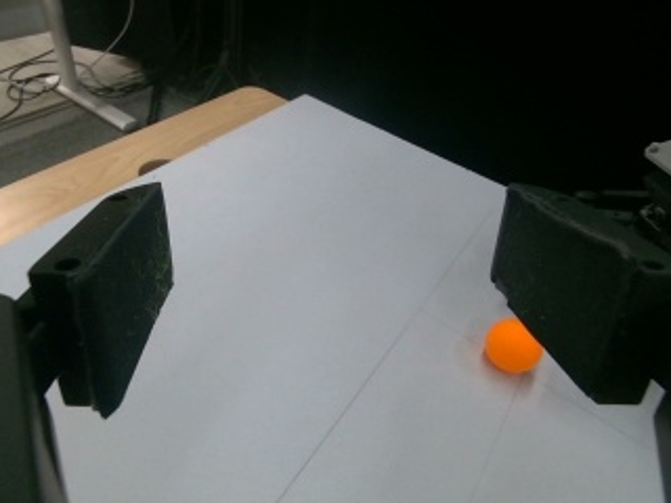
The spot at (340, 273) and the ball seen at (512, 346) differ in depth, and the closer of them is the ball seen at (512, 346).
The spot at (277, 432) and the spot at (479, 114) differ in depth, and the closer of them is the spot at (277, 432).
The spot at (51, 101) and the spot at (9, 193) differ in depth, and the closer of them is the spot at (9, 193).
The spot at (487, 258) and the spot at (533, 319) differ in depth, and the closer of them is the spot at (533, 319).
The 3D distance between the spot at (51, 101) and the ball seen at (512, 346) comes to 2090 mm.
The spot at (533, 319) lies at a distance from the spot at (479, 114) of about 1259 mm.
A straight line from the spot at (9, 193) to the spot at (487, 258) would be 481 mm long.
